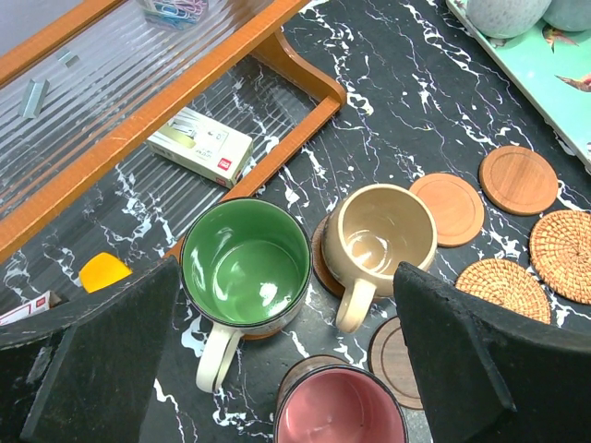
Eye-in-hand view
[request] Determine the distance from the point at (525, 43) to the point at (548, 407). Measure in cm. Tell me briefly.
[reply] The distance of the point at (525, 43) from the point at (548, 407) is about 59.1 centimeters.
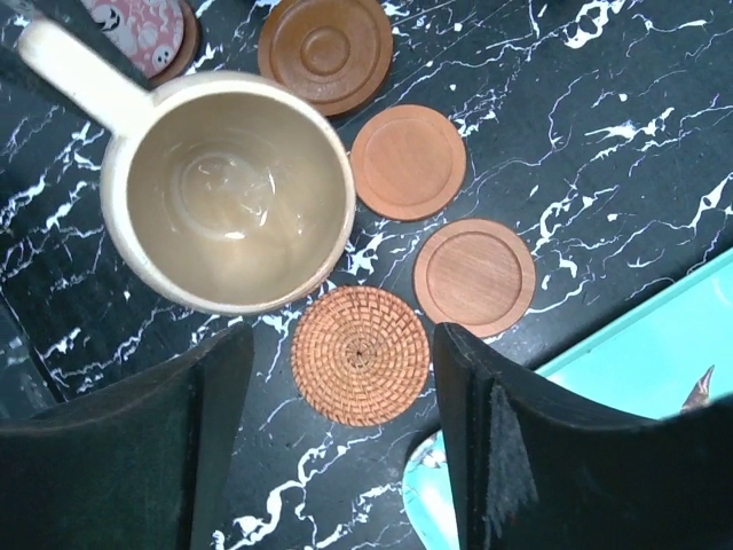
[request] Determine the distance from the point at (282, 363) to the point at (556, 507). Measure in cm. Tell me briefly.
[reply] The distance of the point at (282, 363) from the point at (556, 507) is about 31.0 centimeters.
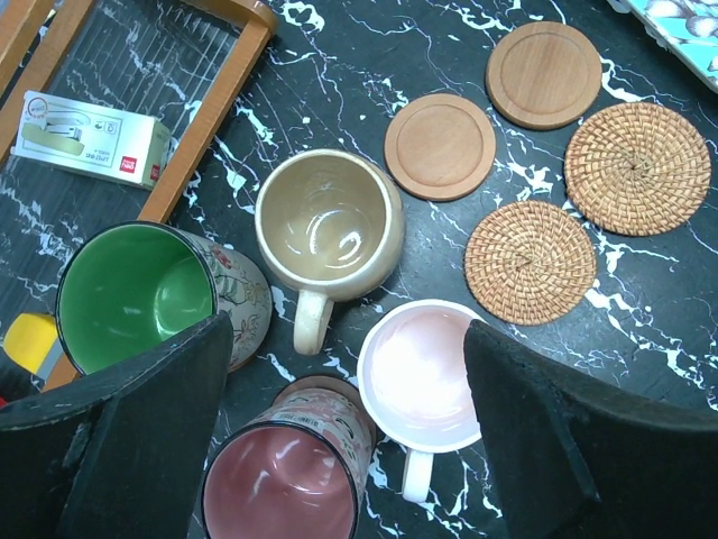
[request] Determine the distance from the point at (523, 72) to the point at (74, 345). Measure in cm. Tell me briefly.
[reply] The distance of the point at (523, 72) from the point at (74, 345) is about 37.9 centimeters.
